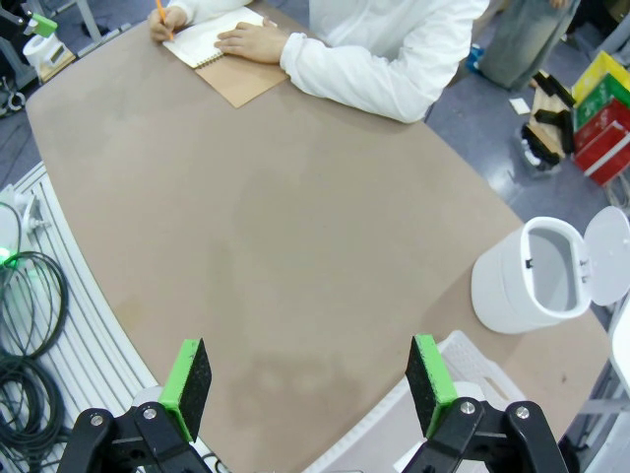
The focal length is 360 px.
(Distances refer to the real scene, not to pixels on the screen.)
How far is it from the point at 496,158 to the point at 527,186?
0.229m

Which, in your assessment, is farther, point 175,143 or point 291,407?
point 175,143

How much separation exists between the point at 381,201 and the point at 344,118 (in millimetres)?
167

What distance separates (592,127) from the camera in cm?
163.3

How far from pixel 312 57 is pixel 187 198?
12.31 inches

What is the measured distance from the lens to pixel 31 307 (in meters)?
0.565

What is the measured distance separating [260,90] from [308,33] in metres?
0.202

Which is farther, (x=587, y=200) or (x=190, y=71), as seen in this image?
(x=587, y=200)

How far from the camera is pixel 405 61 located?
20.53 inches

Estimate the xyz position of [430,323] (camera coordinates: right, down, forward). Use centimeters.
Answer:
(16.4, 11.2, 48.1)

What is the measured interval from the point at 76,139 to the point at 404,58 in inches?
23.68

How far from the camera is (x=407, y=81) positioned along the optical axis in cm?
52.5

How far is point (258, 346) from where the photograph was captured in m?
0.453

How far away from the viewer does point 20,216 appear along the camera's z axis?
2.013 ft

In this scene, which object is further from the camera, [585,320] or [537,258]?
[585,320]

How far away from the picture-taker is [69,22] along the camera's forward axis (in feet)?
6.417

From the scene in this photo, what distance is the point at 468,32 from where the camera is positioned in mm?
502

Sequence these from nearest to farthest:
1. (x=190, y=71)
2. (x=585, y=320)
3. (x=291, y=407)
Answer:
1. (x=291, y=407)
2. (x=585, y=320)
3. (x=190, y=71)

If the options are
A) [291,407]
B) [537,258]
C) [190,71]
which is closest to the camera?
[291,407]

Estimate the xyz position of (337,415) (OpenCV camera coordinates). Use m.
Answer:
(0.029, 0.222, 0.429)

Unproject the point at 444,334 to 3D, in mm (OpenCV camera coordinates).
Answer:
(184, 128, 477)

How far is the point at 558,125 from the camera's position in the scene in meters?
1.827

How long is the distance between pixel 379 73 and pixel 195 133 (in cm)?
32.1
